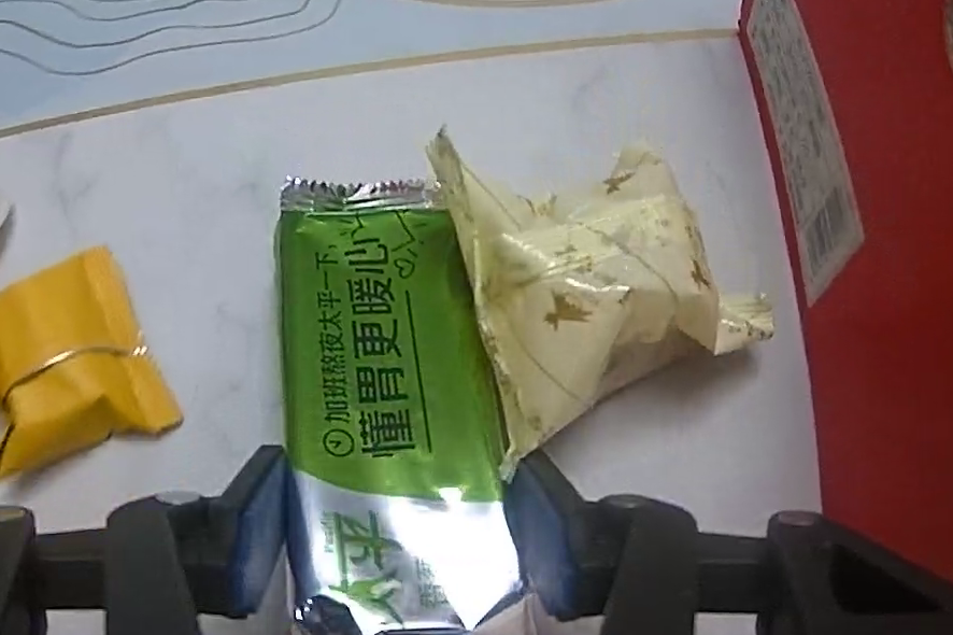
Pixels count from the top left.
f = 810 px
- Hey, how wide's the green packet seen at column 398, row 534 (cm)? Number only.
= 3.8
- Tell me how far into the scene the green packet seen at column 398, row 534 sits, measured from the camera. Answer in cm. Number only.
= 12.9
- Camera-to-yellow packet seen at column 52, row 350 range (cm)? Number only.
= 19.2
